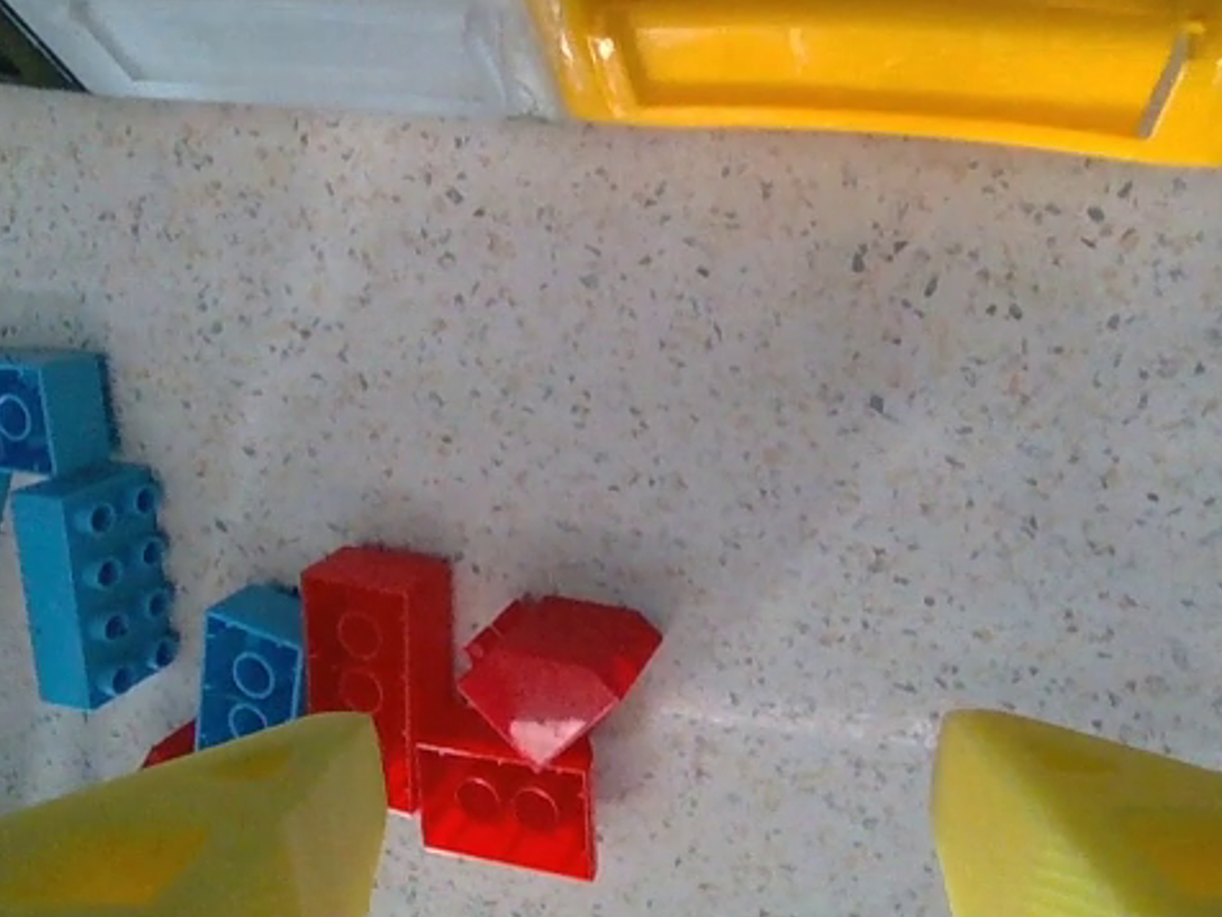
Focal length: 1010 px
- object length the blue brick at <91, 545> (millimeters): 64
- camera range to the red lego at <491, 807> (millimeters): 253
